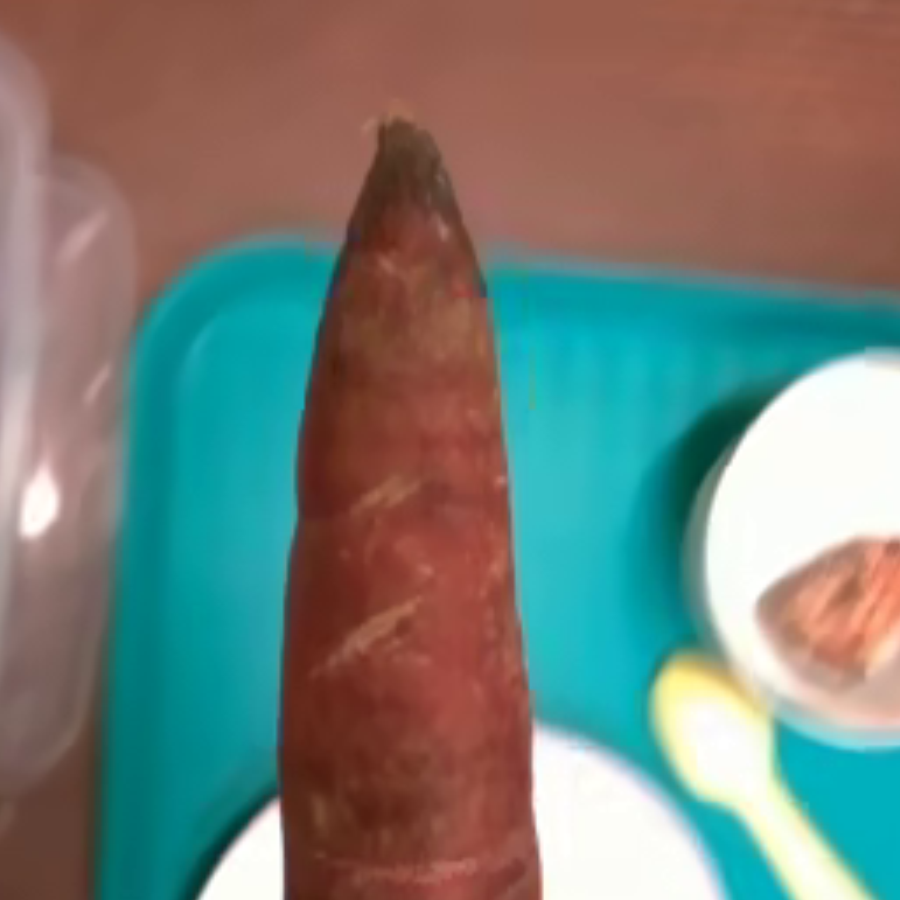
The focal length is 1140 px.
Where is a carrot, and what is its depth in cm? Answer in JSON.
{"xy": [404, 730], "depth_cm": 8.2}
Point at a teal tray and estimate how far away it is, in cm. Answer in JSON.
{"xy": [646, 351], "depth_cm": 39.9}
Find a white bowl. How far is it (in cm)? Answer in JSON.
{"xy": [887, 450], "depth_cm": 38.5}
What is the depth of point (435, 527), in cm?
8.5
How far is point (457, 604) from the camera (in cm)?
8.5
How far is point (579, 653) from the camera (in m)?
0.394
